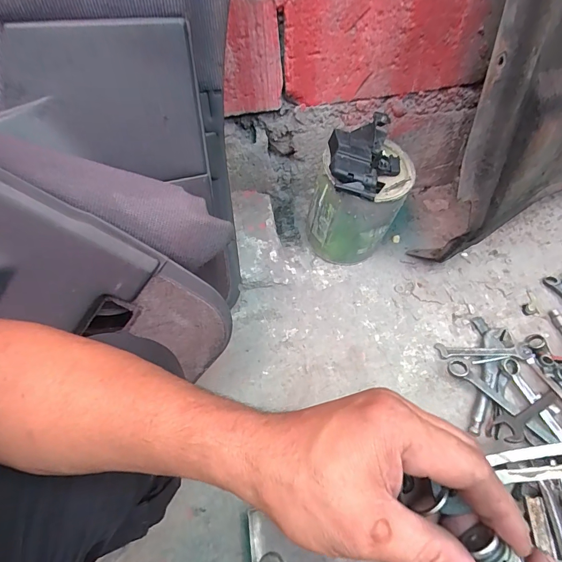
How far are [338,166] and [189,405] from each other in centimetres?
49.2

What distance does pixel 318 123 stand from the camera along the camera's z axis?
0.752m

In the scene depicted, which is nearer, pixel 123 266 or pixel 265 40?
pixel 123 266

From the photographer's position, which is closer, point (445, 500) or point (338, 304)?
point (445, 500)

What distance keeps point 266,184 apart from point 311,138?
14.2 cm

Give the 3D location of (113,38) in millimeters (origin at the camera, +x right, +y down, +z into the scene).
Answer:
(-192, -278, 428)

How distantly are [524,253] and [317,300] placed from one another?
0.499 meters

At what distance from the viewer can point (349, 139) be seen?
633mm

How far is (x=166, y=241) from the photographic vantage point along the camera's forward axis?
0.481m

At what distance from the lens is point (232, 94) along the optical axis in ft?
2.249

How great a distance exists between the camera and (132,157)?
1.680ft

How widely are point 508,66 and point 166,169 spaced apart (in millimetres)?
508

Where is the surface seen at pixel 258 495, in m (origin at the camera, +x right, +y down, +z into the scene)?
(-0.011, 0.106, 0.183)

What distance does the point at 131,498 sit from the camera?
1.079 ft

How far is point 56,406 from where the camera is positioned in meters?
0.230

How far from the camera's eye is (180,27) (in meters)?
0.438

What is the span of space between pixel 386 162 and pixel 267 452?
0.585 meters

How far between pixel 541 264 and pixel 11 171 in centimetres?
97.3

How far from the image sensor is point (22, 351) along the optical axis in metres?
0.248

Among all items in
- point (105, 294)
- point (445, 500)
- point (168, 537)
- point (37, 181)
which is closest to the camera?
point (445, 500)

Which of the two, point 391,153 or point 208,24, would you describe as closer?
point 208,24

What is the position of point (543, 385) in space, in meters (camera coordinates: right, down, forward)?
(0.465, 0.184, 0.661)

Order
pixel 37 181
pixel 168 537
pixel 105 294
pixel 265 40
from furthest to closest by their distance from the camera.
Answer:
pixel 265 40
pixel 168 537
pixel 105 294
pixel 37 181
